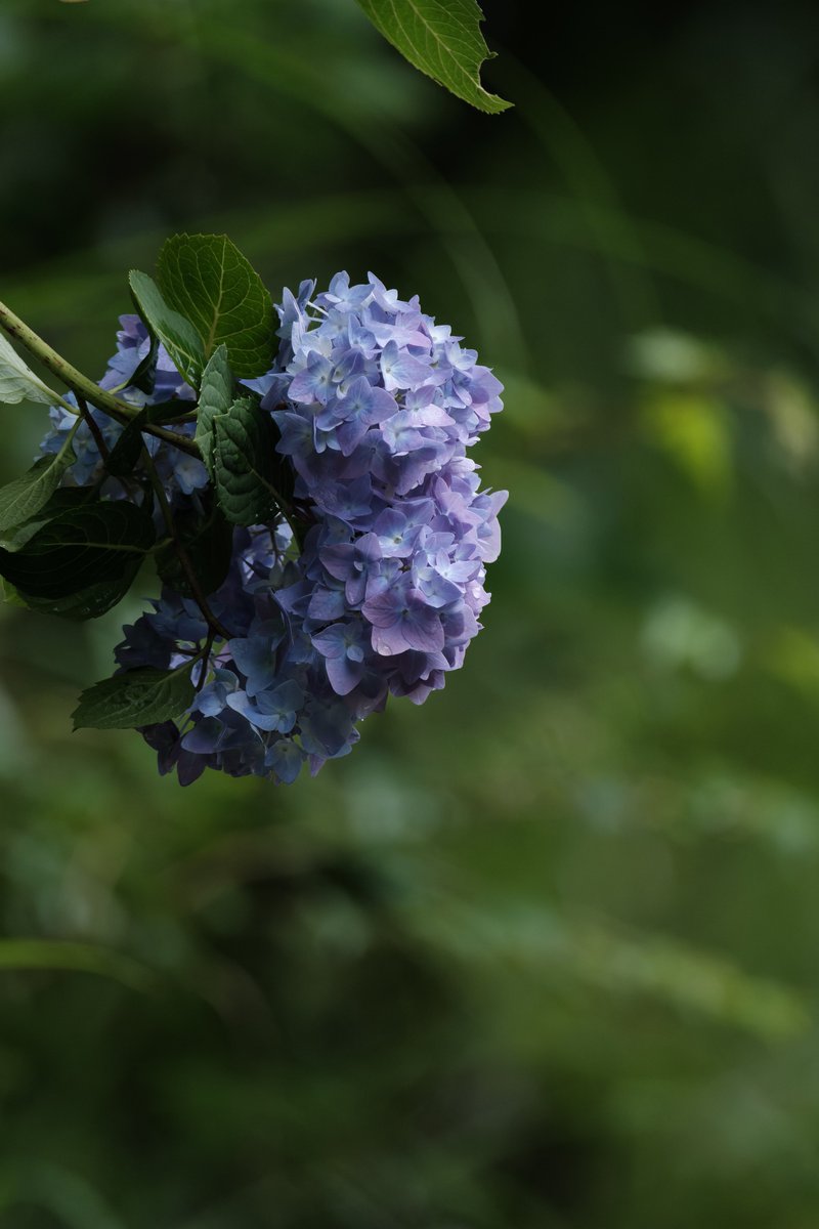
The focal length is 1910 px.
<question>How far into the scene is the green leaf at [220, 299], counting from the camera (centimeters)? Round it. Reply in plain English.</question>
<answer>From the viewpoint of this photo, the green leaf at [220, 299] is 69 cm away.</answer>
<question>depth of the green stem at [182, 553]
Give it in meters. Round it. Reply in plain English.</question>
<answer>The camera sees the green stem at [182, 553] at a depth of 0.68 m.</answer>
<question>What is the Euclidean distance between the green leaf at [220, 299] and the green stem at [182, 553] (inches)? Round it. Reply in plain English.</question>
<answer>The straight-line distance between the green leaf at [220, 299] and the green stem at [182, 553] is 4 in.</answer>
